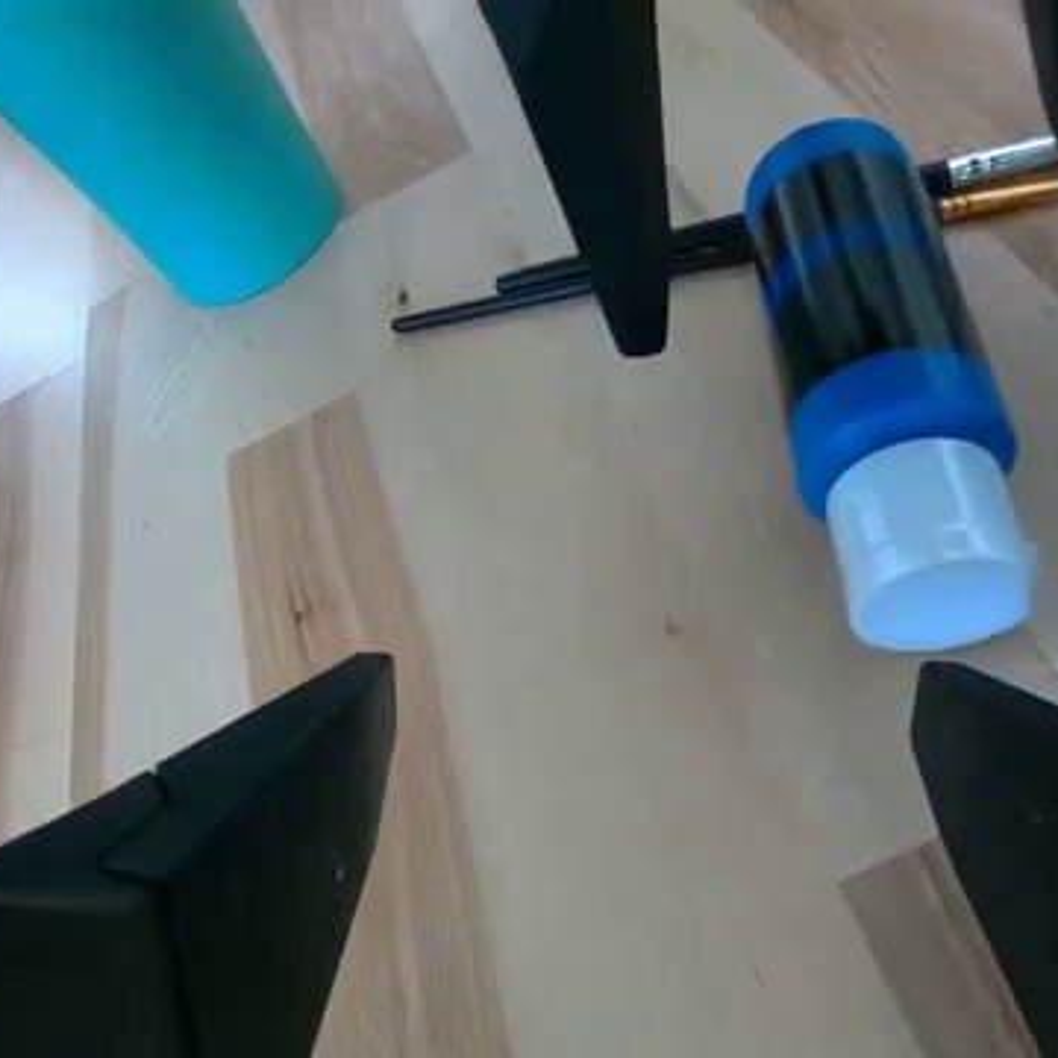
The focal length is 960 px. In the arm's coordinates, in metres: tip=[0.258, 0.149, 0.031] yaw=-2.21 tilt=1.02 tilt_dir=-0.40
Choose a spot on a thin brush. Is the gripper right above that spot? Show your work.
Thin brush: at (542, 274)
Where the gripper would land: (751, 825)
Offset right in the image ≈ -0.035 m
Offset up in the image ≈ 0.138 m
Image right, in the arm's axes = (cos(yaw), sin(yaw)) = (cos(-2.21), sin(-2.21)) = (-0.597, -0.803)
Image up, in the arm's axes = (-sin(yaw), cos(yaw)) = (0.803, -0.597)
Move = offset right × image right + offset up × image up = -0.035 × (-0.597, -0.803) + 0.138 × (0.803, -0.597) = (0.132, -0.054) m
Target = tip + move = (0.258, 0.149) + (0.132, -0.054) = (0.390, 0.095) m
Length of the move = √(0.132² + (-0.054)²) = 0.143 m
Lined up (within 0.02 m)? 0.143 ≥ 0.02, so no
